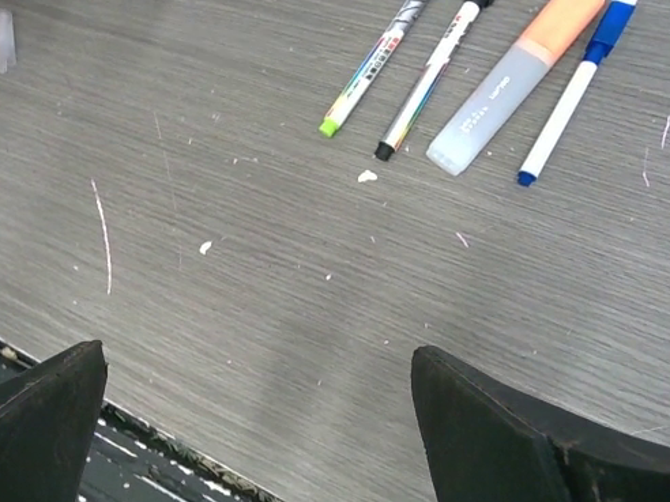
In the camera's view, which way, left or right, should the green-ended pen located at x=345, y=102 be pushed to move it toward the gripper?
left
Suppose you tipped the photo onto its side so its top edge faced right. Which of the blue-ended pen located at x=623, y=3 or the green-ended pen located at x=345, y=102 would sit nearer the left edge?
the green-ended pen
Suppose someone nudged the blue-ended pen located at x=623, y=3 closer to the gripper. In the camera's view, would it shift left or right?
left
To line the blue-ended pen located at x=623, y=3 up vertically with the green-ended pen located at x=345, y=102 in the picture, must the blue-ended pen located at x=623, y=3 slide to the left?
yes
